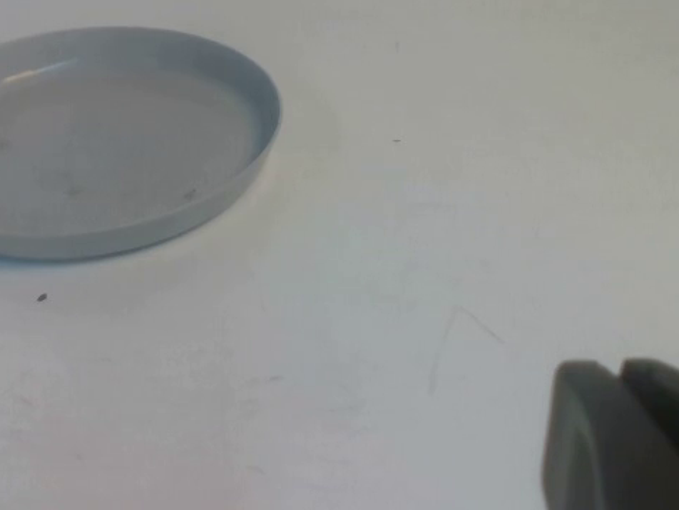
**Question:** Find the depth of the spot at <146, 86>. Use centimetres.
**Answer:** It's 46.8 cm away.

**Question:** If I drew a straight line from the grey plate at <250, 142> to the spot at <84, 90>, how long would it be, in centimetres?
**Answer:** About 10.6 cm.

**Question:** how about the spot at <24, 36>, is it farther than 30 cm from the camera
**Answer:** Yes

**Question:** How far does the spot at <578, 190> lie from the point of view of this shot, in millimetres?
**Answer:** About 409 mm.

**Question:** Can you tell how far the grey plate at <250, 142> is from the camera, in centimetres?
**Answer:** Maybe 42.7 cm.

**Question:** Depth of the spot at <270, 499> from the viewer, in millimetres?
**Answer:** About 270 mm from the camera.

